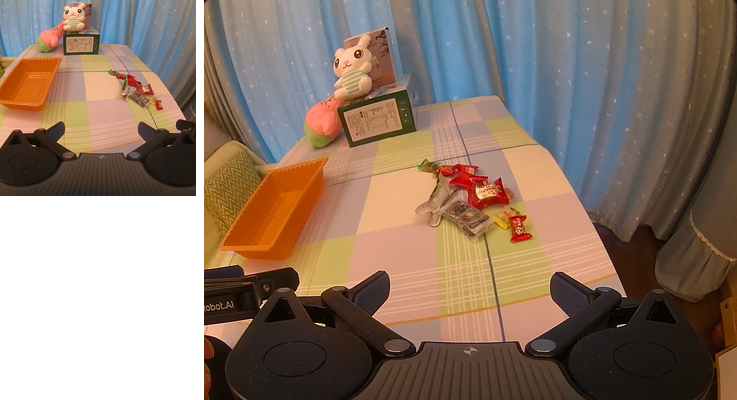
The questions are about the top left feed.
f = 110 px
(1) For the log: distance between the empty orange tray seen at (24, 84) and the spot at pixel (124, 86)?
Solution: They're about 0.418 m apart.
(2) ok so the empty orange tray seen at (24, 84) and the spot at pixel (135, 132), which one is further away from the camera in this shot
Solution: The empty orange tray seen at (24, 84) is the farther one.
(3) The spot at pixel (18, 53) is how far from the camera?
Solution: Roughly 1.039 m from the viewpoint.
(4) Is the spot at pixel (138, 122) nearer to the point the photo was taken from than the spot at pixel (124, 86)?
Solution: Yes.
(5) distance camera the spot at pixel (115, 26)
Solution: 0.822 m.
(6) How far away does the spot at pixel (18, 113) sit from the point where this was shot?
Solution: It's 0.312 m away.
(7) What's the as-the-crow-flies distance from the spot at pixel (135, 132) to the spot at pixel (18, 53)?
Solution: Straight line: 1.460 m.
